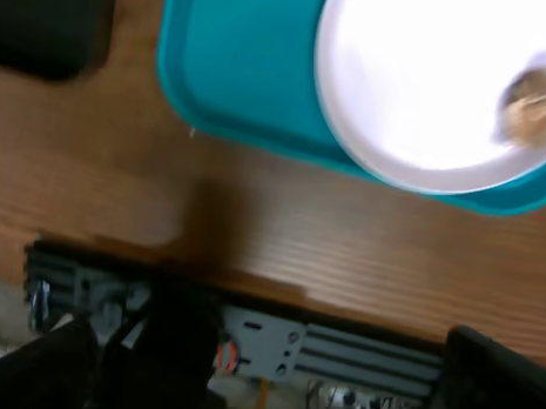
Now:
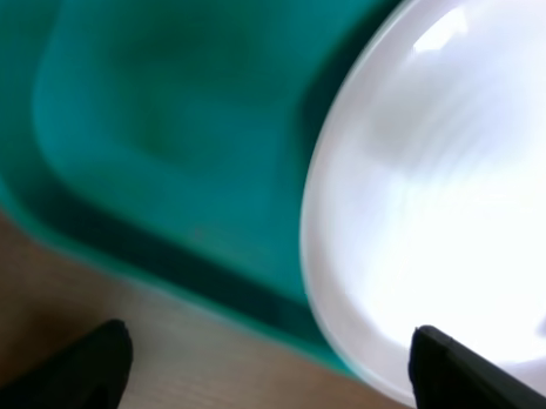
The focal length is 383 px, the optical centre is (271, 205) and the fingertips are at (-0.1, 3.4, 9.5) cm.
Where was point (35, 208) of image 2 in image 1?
[192, 108]
